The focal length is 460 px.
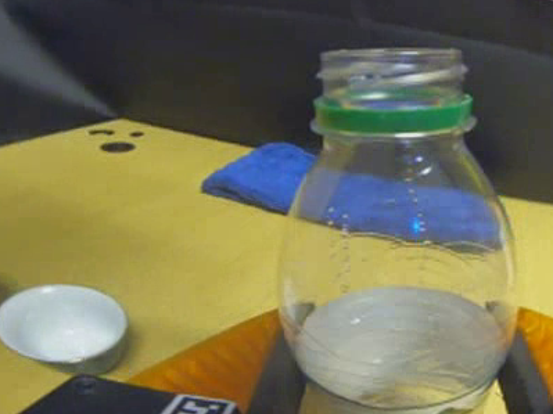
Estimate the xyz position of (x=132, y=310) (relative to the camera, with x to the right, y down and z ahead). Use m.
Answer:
(-0.117, 0.091, 0.339)

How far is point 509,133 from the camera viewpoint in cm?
55.2

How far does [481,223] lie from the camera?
9.7 centimetres

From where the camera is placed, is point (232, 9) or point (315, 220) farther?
point (232, 9)

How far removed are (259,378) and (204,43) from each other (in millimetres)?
691

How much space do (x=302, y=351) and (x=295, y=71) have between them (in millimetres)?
606

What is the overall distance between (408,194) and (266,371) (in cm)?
6.3

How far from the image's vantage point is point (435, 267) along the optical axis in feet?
0.314

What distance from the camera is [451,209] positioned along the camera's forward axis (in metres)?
0.095

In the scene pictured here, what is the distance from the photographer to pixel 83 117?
0.803 metres

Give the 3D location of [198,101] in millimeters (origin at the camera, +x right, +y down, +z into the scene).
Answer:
(-137, -199, 754)

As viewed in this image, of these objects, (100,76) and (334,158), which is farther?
(100,76)

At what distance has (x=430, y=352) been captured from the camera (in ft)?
0.327

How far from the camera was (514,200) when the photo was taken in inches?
23.27

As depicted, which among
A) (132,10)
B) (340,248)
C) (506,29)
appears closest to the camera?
(340,248)

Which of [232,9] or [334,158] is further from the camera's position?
[232,9]

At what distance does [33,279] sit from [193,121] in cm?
48.2

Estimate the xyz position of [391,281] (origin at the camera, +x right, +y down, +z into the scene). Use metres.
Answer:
(0.025, 0.019, 0.098)

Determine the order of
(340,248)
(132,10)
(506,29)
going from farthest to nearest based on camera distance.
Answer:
(132,10), (506,29), (340,248)

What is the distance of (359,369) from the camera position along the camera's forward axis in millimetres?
105

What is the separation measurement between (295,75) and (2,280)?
511 mm

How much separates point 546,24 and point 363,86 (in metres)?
0.534

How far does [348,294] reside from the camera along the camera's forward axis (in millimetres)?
102
